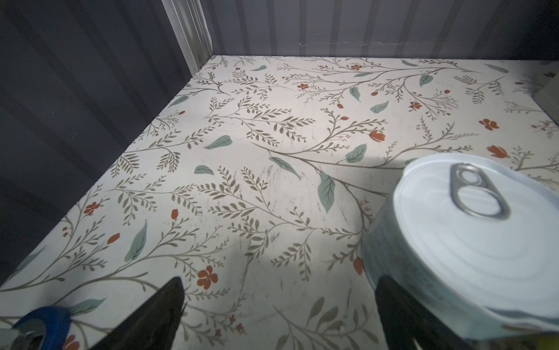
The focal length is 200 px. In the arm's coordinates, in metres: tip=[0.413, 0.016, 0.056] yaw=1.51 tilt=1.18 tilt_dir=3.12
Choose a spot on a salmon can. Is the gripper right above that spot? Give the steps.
Salmon can: at (461, 236)
Where the gripper would land: (284, 306)
Offset right in the image ≈ 0.081 m
Offset up in the image ≈ 0.012 m
Image right, in the arm's axes = (cos(yaw), sin(yaw)) = (cos(1.51), sin(1.51)) = (0.061, 0.998)
Image up, in the arm's axes = (-sin(yaw), cos(yaw)) = (-0.998, 0.061)
Move = offset right · image right + offset up · image up = 0.081 · (0.061, 0.998) + 0.012 · (-0.998, 0.061) = (-0.007, 0.082) m
Target = tip + move = (0.413, 0.016) + (-0.007, 0.082) = (0.406, 0.098) m
Length of the move = √((-0.007)² + 0.082²) = 0.082 m
Lined up (within 0.02 m)? 0.082 ≥ 0.02, so no
